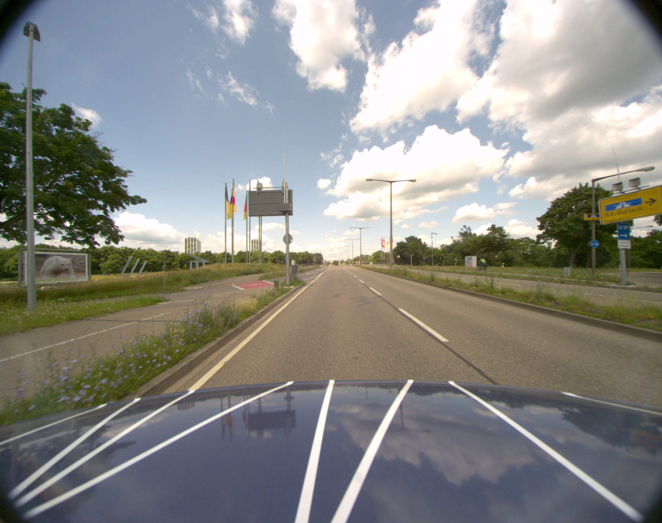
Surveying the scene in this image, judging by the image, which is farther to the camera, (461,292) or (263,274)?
(263,274)

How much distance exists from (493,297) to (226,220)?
181 ft

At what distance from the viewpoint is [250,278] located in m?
27.0

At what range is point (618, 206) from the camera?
1220cm

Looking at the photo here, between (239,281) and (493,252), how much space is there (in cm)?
5488

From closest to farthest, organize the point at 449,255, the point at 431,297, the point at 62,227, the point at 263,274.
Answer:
1. the point at 431,297
2. the point at 62,227
3. the point at 263,274
4. the point at 449,255

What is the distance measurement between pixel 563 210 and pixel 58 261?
8441 centimetres

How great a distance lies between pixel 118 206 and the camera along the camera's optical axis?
49.6 feet

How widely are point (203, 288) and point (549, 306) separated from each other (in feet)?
68.8

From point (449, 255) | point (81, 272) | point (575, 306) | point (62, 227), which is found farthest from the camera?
point (449, 255)

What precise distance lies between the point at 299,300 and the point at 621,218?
55.9ft

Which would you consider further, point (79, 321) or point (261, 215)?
point (261, 215)

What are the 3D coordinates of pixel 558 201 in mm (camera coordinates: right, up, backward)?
(39625, 10989, -40774)

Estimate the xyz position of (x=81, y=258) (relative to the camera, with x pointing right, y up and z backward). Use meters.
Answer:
(-44.95, 1.01, -41.61)

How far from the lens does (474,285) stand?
1015cm

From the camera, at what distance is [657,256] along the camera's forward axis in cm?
6807

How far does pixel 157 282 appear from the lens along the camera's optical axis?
20.2m

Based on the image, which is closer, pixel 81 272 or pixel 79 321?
pixel 79 321

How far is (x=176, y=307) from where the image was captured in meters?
8.90

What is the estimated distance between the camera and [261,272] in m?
35.2

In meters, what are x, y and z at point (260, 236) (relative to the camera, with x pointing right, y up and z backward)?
(-17.78, 6.86, -57.96)

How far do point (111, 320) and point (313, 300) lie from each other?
642 centimetres

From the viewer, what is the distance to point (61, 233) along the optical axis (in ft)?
46.1
